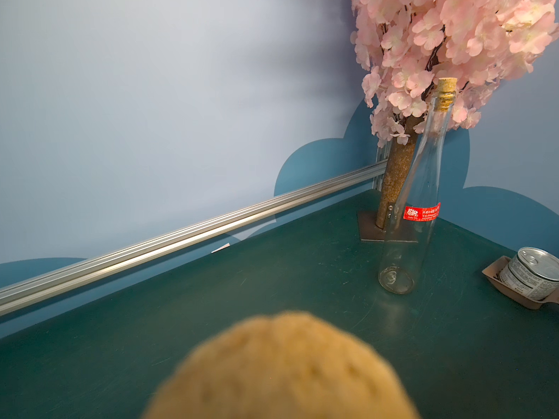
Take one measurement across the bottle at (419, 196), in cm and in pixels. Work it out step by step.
Actual size ≈ 33.7 cm
Opposite edges: (390, 291), (456, 78)
Size in pixels = √((456 - 390)² + (291 - 78)²) = 223 px
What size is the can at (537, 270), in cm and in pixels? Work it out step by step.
Actual size ≈ 9.4 cm
Opposite edges: (519, 293), (551, 254)
Size in pixels = √((551 - 519)² + (293 - 254)²) = 50 px
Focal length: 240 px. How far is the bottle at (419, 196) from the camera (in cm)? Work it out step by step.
Depth = focal length × actual size / size in pixels = 240 × 33.7 / 223 = 36.3 cm
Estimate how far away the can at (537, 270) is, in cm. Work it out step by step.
Depth = focal length × actual size / size in pixels = 240 × 9.4 / 50 = 45.1 cm
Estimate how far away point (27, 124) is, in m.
0.343
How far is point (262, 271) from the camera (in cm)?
51.8
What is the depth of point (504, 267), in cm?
47.3
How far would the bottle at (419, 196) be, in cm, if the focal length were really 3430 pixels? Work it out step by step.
Depth = focal length × actual size / size in pixels = 3430 × 33.7 / 223 = 518.3 cm
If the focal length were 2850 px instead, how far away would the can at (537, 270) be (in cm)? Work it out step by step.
Depth = focal length × actual size / size in pixels = 2850 × 9.4 / 50 = 535.8 cm
